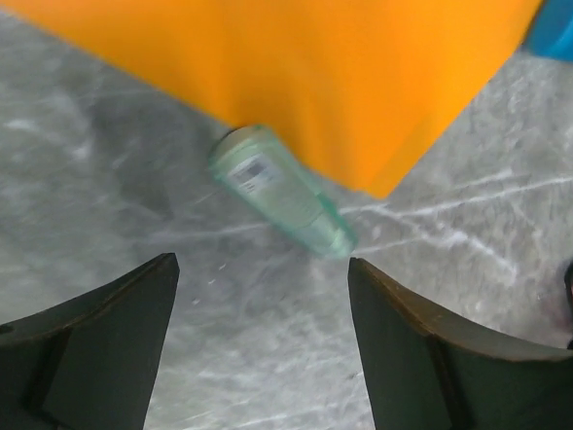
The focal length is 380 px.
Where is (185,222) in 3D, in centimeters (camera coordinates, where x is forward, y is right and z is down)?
(16.0, -4.3, 0.3)

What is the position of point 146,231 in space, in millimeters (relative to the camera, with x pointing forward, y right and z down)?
(157, -58, 7)

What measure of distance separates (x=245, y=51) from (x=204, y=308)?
0.129 meters

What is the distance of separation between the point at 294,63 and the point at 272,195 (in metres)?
0.048

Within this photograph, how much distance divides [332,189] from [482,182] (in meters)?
0.085

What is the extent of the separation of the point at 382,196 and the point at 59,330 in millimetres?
146

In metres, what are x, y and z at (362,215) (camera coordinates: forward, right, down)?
(0.188, 0.037, 0.000)

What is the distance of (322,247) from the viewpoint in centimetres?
17.7

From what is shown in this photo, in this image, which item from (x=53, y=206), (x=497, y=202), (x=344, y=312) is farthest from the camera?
(x=344, y=312)

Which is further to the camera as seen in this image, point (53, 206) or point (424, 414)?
point (53, 206)

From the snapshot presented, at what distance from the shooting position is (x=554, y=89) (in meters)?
0.174

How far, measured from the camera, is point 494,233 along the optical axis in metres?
0.230

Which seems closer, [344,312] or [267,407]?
[344,312]

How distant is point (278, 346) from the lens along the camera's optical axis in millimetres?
237

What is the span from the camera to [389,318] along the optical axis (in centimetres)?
9.4

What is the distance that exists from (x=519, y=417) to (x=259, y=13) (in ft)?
0.390

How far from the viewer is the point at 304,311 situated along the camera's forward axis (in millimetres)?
223

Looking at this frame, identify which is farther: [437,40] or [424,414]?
[437,40]

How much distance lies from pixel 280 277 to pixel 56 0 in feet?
0.478

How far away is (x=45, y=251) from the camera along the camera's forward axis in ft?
0.487

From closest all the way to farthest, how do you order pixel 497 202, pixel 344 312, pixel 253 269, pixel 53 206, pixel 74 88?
pixel 74 88
pixel 53 206
pixel 253 269
pixel 497 202
pixel 344 312

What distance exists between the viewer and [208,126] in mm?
137

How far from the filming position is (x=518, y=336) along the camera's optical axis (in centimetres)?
33.7
